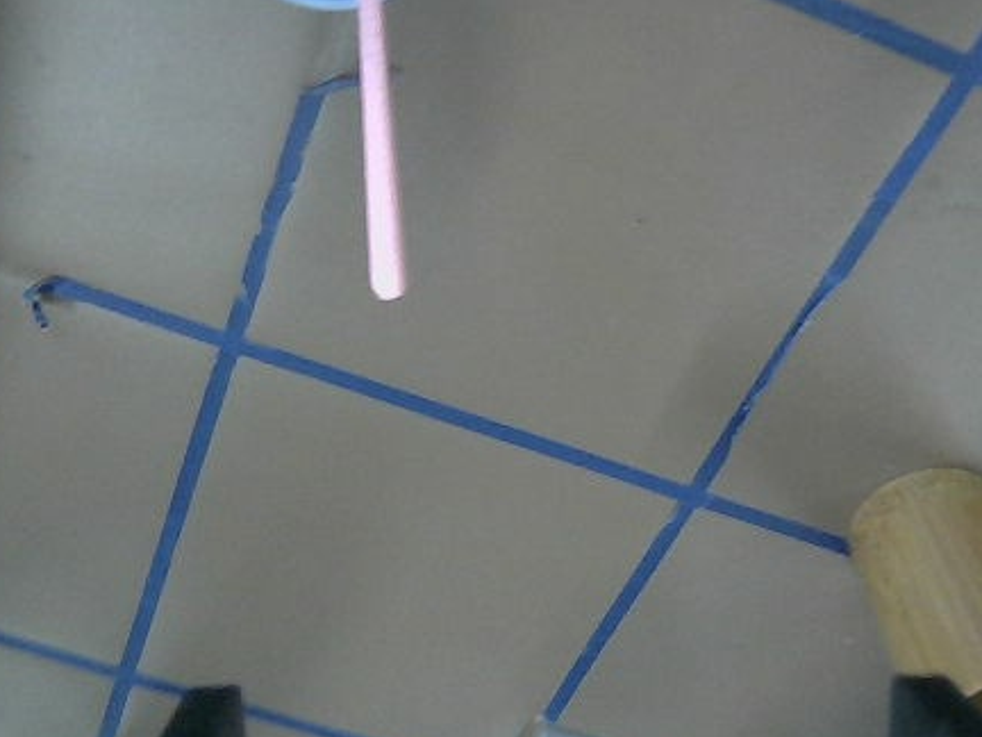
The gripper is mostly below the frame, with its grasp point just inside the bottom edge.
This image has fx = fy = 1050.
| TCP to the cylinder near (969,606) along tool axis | 28.4 centimetres |
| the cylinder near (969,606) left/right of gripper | right |
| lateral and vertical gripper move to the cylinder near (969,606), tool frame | right 19.7 centimetres, down 9.0 centimetres |
